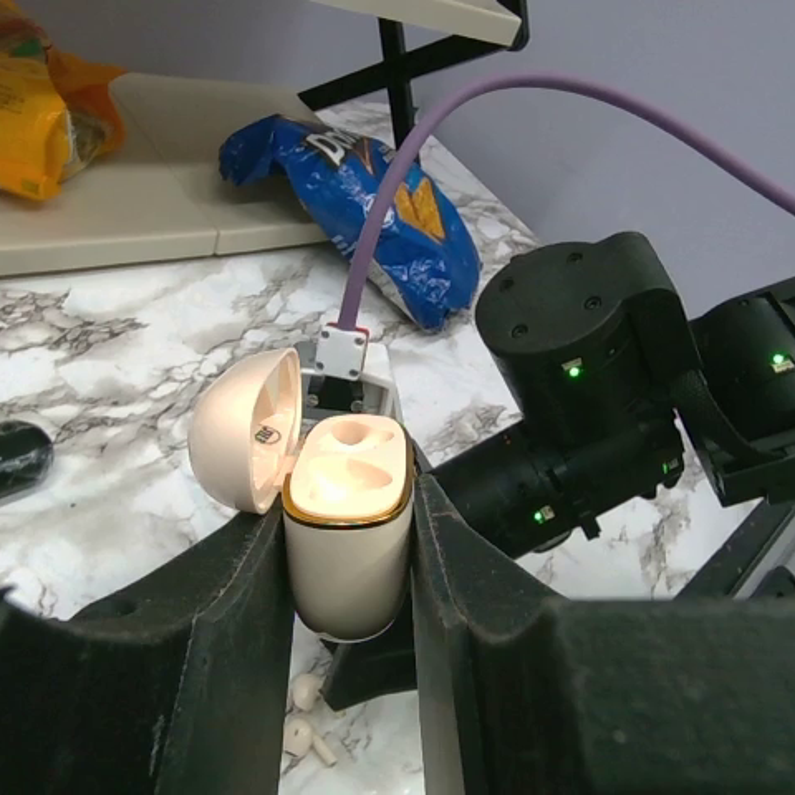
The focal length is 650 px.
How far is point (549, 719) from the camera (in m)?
0.033
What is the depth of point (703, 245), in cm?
75.1
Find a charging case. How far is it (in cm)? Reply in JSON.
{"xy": [343, 487], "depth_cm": 11.1}
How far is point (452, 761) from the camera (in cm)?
6.4
